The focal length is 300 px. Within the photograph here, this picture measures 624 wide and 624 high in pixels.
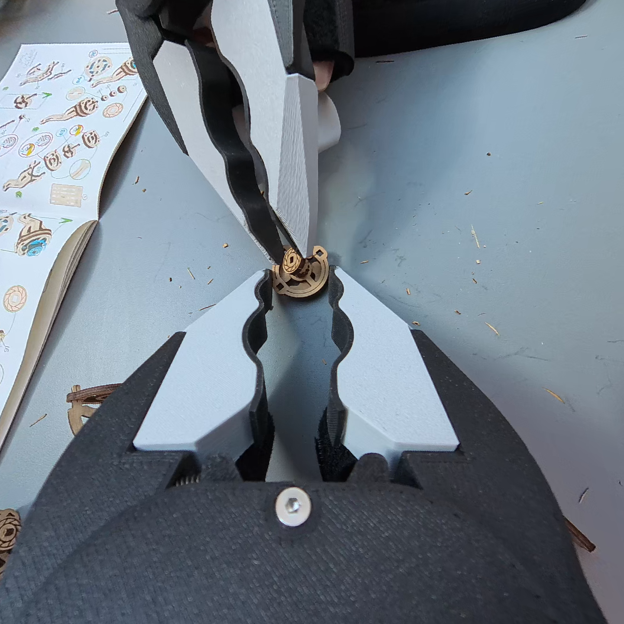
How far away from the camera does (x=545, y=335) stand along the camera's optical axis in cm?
13.7

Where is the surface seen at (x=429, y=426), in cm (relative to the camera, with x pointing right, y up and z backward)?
(2.6, -2.5, -6.9)

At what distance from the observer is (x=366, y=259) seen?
6.11 inches

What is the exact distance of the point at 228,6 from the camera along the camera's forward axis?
95mm

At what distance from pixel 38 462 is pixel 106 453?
135 mm

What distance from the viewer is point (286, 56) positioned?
0.300 feet

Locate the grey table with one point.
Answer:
(486,250)

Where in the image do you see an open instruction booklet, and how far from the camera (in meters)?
(22,212), 0.184 meters

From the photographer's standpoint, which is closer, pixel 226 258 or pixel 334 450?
pixel 334 450

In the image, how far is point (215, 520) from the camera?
0.163 feet

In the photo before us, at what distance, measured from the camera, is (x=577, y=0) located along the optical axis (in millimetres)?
170

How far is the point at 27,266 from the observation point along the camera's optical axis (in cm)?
16.2

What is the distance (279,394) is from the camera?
14.4 cm

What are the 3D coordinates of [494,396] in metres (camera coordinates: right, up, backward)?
(0.078, -0.036, -0.134)

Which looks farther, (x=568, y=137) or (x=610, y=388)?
(x=568, y=137)

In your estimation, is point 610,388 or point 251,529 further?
point 610,388

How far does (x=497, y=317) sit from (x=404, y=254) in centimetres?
5.1

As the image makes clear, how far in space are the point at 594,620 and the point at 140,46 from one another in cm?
21.2

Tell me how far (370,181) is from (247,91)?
3.31 inches
